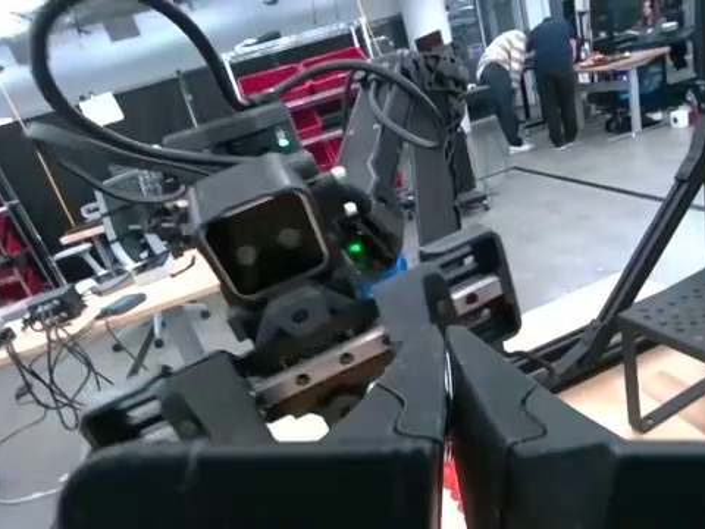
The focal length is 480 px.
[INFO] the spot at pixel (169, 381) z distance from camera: 19 cm
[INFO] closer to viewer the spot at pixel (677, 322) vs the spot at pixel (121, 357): the spot at pixel (677, 322)
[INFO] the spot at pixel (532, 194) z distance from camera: 389 cm
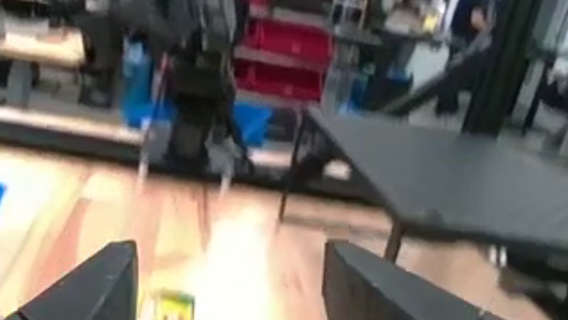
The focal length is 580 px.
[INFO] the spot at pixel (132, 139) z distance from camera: 83 cm
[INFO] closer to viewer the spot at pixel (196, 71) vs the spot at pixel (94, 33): the spot at pixel (94, 33)
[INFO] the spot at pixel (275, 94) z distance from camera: 482 cm
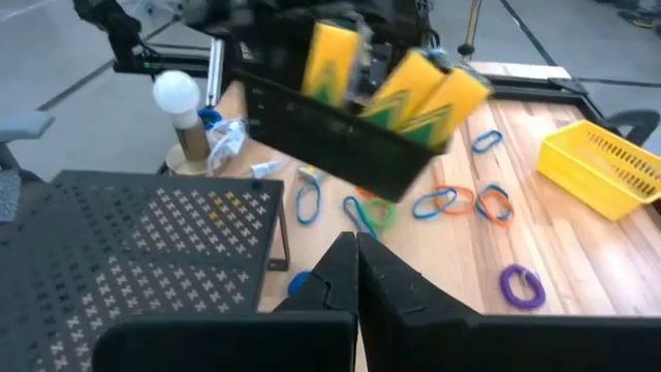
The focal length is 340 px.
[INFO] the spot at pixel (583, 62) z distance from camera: 278 cm
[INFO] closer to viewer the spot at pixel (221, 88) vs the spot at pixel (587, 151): the spot at pixel (587, 151)
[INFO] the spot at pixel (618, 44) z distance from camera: 305 cm
